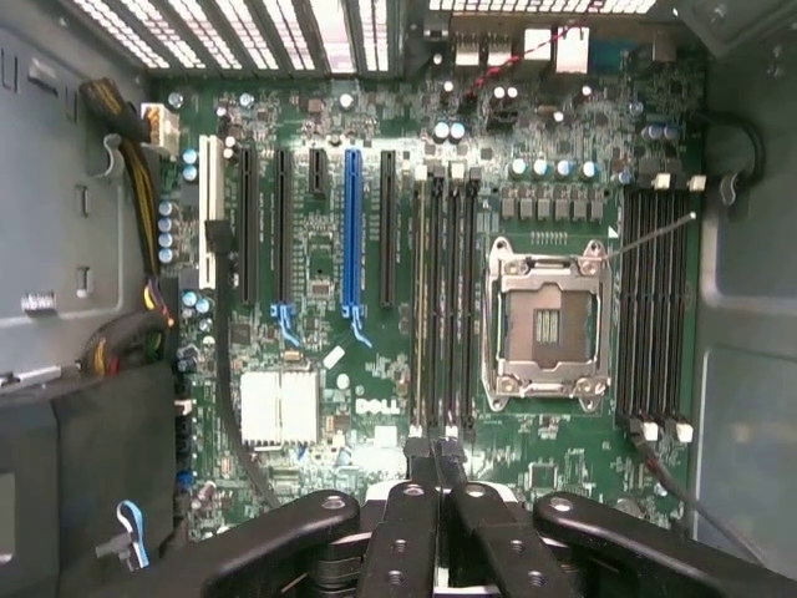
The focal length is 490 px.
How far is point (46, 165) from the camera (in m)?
0.207
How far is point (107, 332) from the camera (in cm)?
22.5
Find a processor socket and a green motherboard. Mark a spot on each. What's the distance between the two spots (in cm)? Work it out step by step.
Processor socket: pixel (546, 323), depth ≈ 29.1 cm
Green motherboard: pixel (333, 389), depth ≈ 29.5 cm
Offset across the image ≈ 13.3 cm
Depth offset = 29.5 - 29.1 = 0.4 cm
Straight-line distance = √(offset across the image² + depth offset²) = √(13.3² + 0.4²) = 13.3 cm
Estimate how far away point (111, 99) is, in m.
0.221
